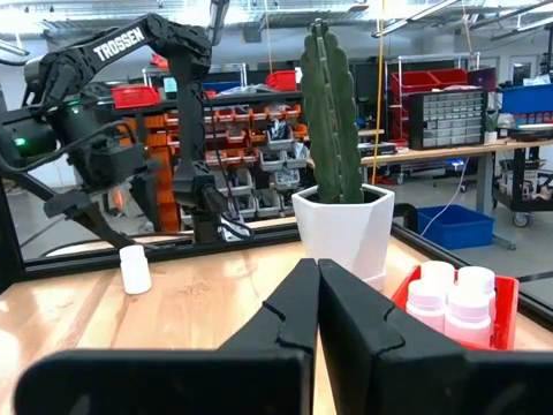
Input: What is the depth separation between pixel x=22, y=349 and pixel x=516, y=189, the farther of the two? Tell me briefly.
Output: Estimated 2.54 m.
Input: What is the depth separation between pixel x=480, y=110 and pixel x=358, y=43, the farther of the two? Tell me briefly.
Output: Estimated 2.34 m.
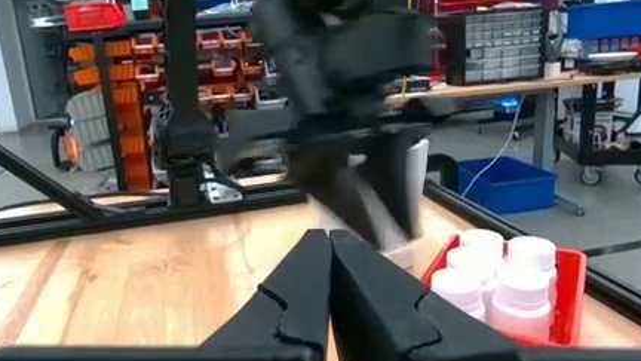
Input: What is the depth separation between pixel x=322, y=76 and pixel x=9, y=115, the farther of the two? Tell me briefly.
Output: Estimated 4.40 m.
